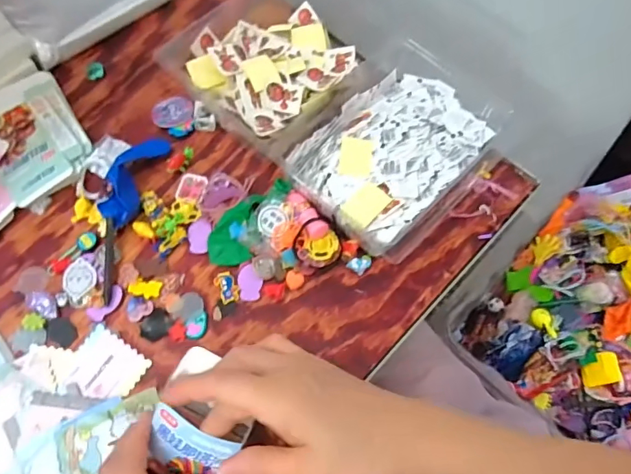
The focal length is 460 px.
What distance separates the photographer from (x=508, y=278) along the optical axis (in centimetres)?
67.9

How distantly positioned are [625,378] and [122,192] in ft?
2.133

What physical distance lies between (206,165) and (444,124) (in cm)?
25.0

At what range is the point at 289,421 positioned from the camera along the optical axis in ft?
0.778

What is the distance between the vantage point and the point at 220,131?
0.507 m

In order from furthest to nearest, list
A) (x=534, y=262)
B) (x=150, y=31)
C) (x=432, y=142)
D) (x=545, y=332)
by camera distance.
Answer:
(x=534, y=262) > (x=545, y=332) > (x=150, y=31) > (x=432, y=142)

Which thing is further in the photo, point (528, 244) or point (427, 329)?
point (528, 244)

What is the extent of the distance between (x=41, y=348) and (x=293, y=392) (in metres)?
0.283

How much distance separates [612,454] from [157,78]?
0.541m

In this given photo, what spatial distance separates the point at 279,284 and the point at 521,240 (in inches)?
16.77

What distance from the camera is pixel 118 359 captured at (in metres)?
0.397

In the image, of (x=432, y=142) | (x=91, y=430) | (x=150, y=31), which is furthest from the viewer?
(x=150, y=31)

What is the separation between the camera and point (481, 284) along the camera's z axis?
646 mm

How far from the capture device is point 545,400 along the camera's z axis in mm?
598

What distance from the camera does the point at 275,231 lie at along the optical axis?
0.443 meters

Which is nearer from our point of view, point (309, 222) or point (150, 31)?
point (309, 222)

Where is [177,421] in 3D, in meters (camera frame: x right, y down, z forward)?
(-0.090, 0.120, 0.290)

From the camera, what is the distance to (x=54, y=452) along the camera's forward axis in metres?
0.357

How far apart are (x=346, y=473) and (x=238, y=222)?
0.273m

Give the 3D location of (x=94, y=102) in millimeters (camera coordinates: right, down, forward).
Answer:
(-249, -150, 516)

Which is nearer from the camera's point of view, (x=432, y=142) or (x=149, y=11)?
(x=432, y=142)

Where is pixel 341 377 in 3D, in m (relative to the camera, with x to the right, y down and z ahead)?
(0.015, 0.080, 0.260)

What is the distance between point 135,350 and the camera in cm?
40.1
